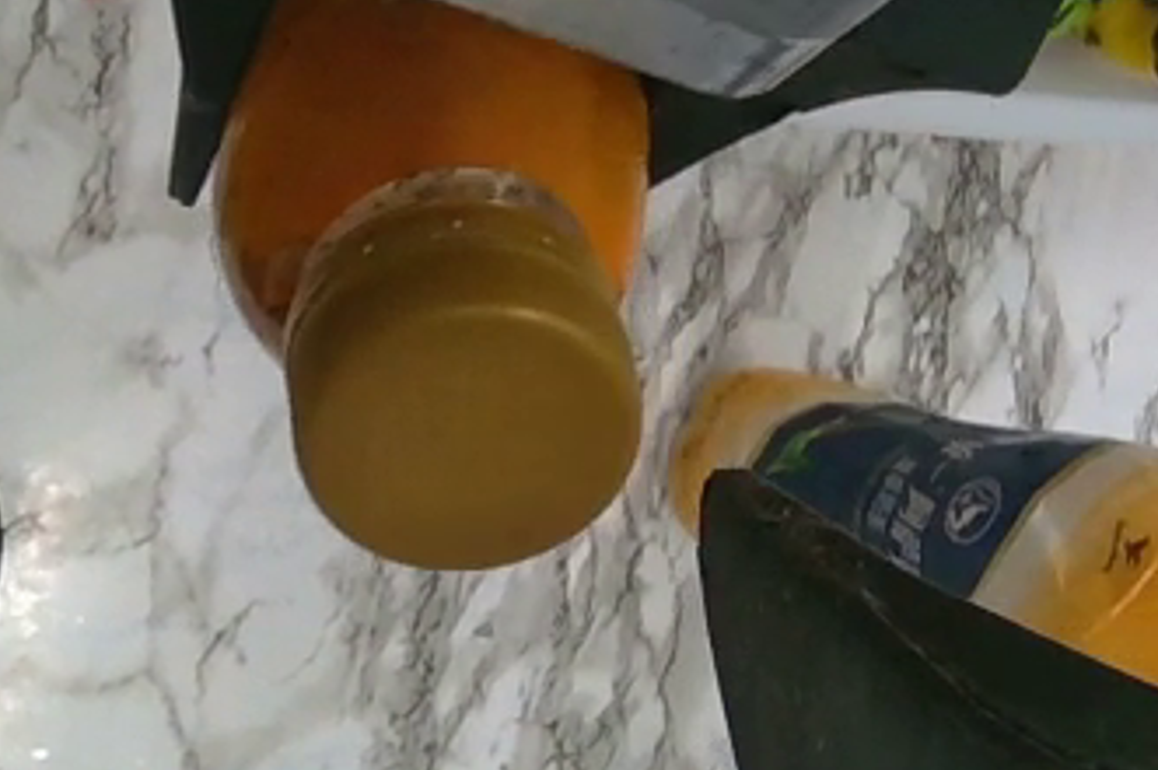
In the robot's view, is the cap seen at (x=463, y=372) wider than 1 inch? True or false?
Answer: true
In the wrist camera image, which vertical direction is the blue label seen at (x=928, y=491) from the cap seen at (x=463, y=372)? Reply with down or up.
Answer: down
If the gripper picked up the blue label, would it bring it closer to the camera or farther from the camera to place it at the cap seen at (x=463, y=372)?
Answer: closer
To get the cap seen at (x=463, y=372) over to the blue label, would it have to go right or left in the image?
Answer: right
